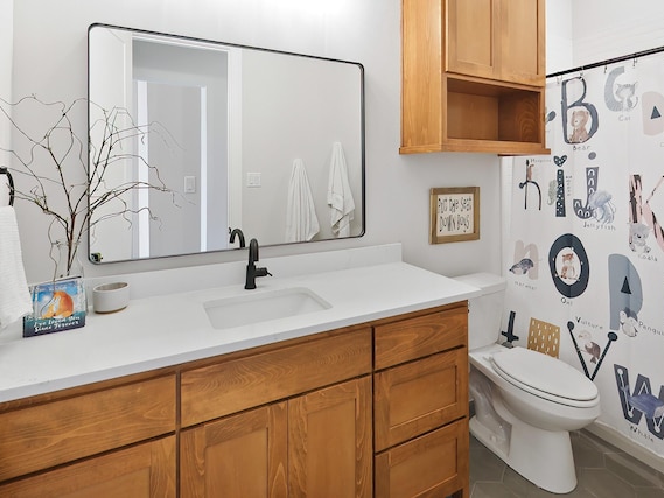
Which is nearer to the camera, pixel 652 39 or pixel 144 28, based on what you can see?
pixel 144 28

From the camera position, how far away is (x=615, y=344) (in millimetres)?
1904

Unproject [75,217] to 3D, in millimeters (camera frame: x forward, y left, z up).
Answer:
(1326, 846, 104)

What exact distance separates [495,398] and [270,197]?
149 centimetres

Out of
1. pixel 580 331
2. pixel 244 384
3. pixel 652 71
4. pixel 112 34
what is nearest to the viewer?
pixel 244 384

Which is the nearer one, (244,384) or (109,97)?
(244,384)

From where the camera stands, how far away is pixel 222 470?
107 centimetres

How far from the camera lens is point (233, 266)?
1595 millimetres

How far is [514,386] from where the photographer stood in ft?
5.73

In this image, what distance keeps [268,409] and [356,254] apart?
2.96ft

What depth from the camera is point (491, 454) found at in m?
2.00

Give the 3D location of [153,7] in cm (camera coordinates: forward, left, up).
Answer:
(142, 63, 85)

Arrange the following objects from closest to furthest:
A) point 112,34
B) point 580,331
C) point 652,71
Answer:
point 112,34 → point 652,71 → point 580,331

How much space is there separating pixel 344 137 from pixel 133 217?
94cm

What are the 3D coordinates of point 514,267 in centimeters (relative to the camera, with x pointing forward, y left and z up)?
(231, -106, -11)

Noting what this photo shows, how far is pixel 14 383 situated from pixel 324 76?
151cm

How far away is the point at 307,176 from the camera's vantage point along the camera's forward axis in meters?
1.75

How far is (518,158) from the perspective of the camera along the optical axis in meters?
2.23

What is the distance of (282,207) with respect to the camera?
171 centimetres

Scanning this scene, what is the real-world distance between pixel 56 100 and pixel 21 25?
0.23 metres

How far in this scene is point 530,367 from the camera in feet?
6.05

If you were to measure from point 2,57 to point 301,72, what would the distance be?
0.99 meters
